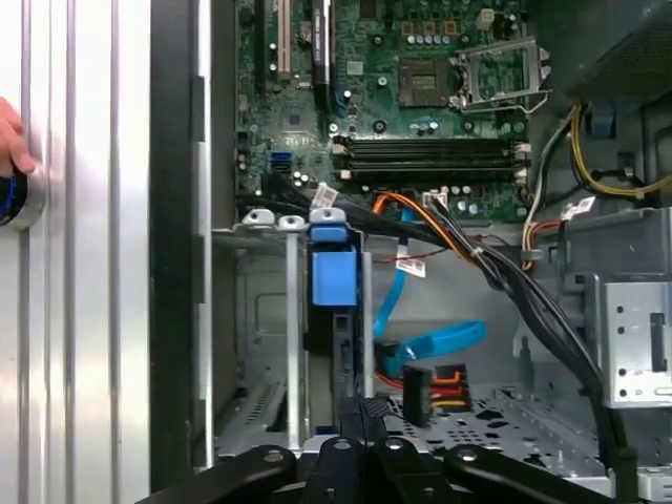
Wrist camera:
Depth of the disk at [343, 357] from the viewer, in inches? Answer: 8.3 inches
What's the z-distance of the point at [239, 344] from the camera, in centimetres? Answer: 35.6 centimetres
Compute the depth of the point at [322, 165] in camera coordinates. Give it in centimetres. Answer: 35.0 centimetres
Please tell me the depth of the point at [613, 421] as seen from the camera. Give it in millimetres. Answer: 216 millimetres
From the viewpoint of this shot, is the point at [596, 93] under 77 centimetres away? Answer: Yes
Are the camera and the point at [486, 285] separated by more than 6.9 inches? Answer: Yes
